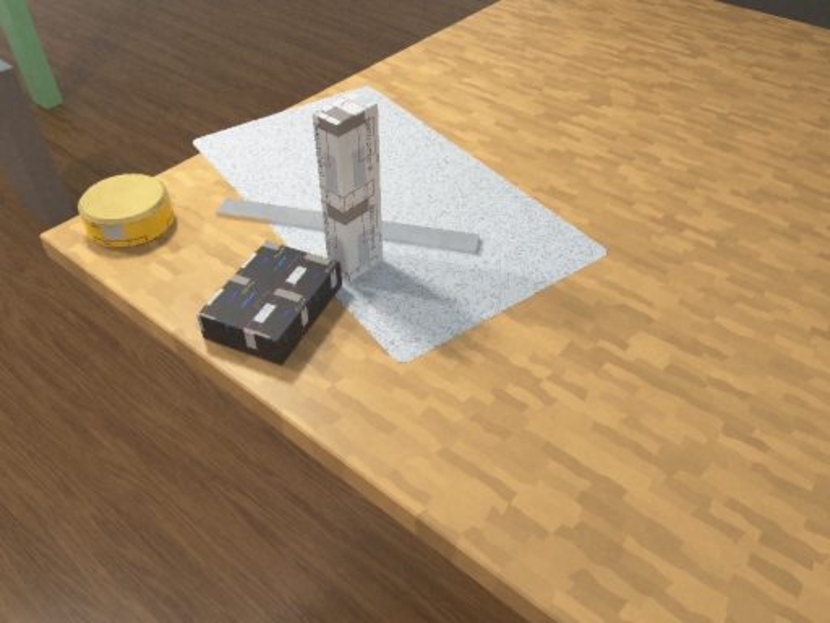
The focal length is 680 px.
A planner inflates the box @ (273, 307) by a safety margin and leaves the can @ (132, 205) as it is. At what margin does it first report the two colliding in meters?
0.120 m

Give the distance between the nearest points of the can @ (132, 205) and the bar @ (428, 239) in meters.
0.041 m

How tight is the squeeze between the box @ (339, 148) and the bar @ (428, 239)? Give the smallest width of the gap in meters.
0.016 m

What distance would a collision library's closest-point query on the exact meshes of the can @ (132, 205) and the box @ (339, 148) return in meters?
0.175 m

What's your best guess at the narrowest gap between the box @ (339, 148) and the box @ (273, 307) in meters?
0.006 m

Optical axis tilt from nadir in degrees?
46 deg

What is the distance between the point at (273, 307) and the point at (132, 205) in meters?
0.207 m

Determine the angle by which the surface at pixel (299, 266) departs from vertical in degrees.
90 deg

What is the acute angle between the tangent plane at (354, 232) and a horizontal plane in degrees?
90 deg

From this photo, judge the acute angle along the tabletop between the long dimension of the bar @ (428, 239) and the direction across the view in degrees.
13 deg

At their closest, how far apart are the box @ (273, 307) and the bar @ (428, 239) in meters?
0.060 m

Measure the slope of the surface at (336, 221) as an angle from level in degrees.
90 deg

